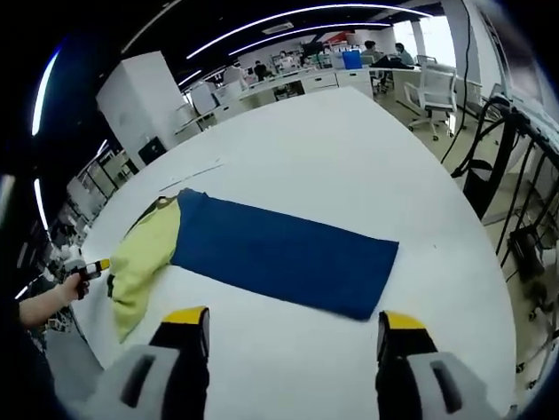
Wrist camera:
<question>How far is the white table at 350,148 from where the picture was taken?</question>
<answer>31.3 cm from the camera.</answer>
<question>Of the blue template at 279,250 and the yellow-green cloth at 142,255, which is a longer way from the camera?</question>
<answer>The yellow-green cloth is farther.</answer>
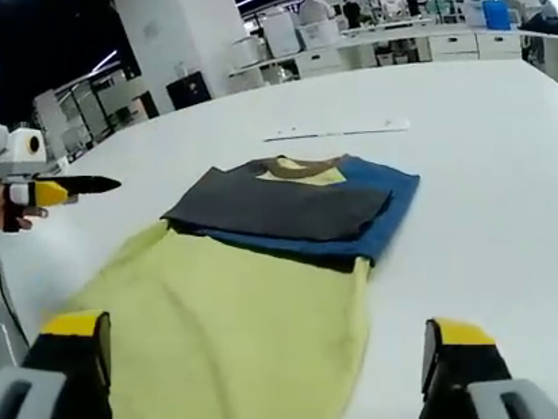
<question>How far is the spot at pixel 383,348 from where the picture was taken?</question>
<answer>17.3 cm from the camera.</answer>
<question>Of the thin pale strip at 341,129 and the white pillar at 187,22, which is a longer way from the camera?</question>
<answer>The white pillar is farther.</answer>
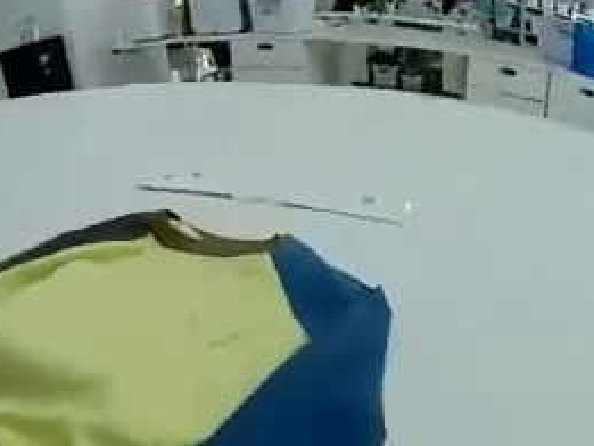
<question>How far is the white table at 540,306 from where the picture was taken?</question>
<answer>34.4 cm from the camera.</answer>
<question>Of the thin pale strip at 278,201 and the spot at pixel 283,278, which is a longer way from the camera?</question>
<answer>The thin pale strip at 278,201 is farther.</answer>
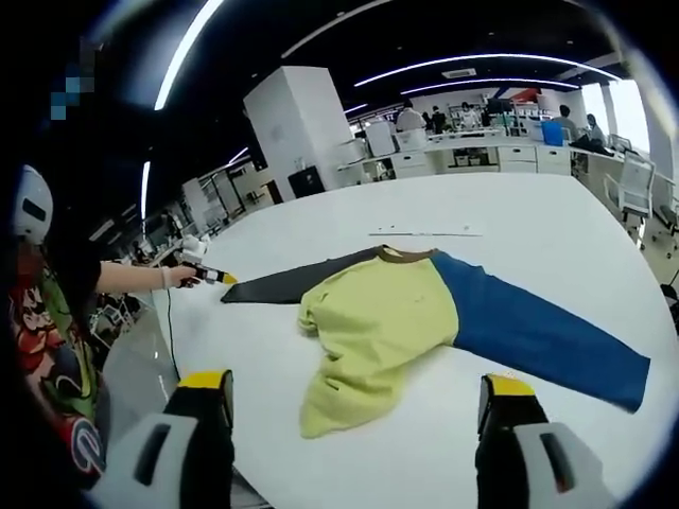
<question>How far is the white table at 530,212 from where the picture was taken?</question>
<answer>42.3 cm from the camera.</answer>
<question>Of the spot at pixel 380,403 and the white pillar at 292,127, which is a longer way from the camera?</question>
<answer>The white pillar at 292,127 is farther.</answer>
